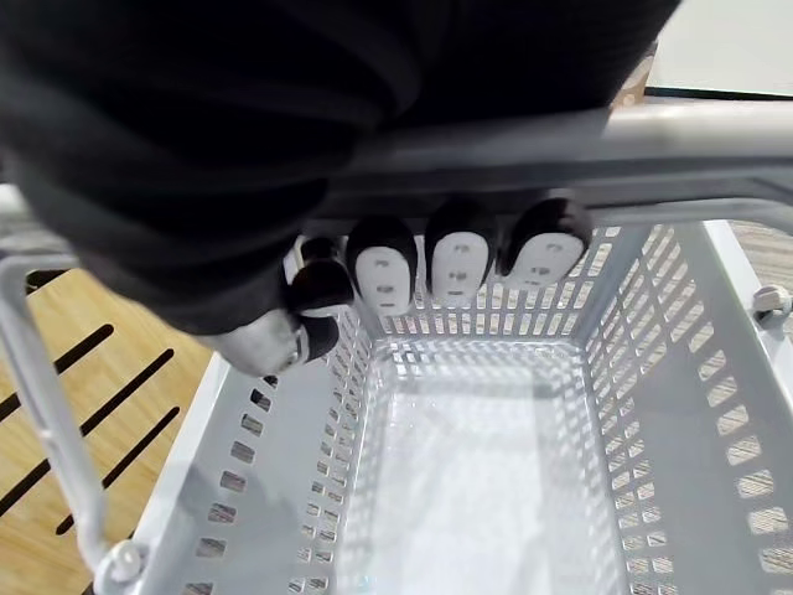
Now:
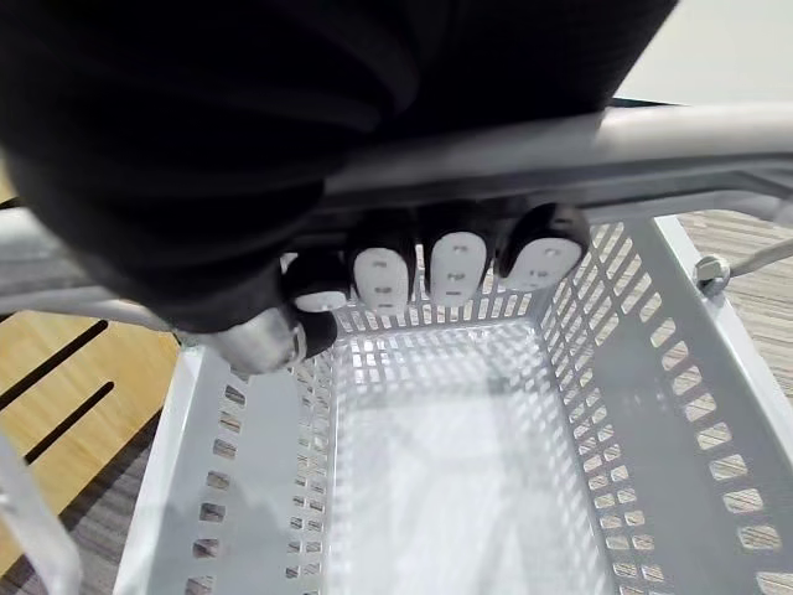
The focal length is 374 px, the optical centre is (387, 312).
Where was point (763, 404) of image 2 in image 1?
out of view
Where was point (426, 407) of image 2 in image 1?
[488, 451]
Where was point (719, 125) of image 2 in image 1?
on the gripper
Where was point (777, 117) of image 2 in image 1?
on the gripper
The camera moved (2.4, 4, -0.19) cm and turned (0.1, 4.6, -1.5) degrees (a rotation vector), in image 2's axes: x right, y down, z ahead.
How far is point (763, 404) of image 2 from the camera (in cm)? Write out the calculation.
Match in image 1: out of view, so can't triangulate
Depth: about 14.5 cm
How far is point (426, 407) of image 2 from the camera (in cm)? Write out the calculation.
Match in image 1: (488, 451)
Lens distortion: small
Corrected for the turn = (488, 451) rotated by (-0.1, -4.6, 1.5) degrees = (453, 451)
Disparity in y = 451 - 407 = 44 px
Pixels from centre = 451 - 312 = 139 px
Depth = (focal length * move down - pixels from centre * move ahead) / disparity = (374 * 4 - 139 * (-0.19)) / 44 = (1496 - (-26.41)) / 44 = 1522.41 / 44 = 34.6 cm
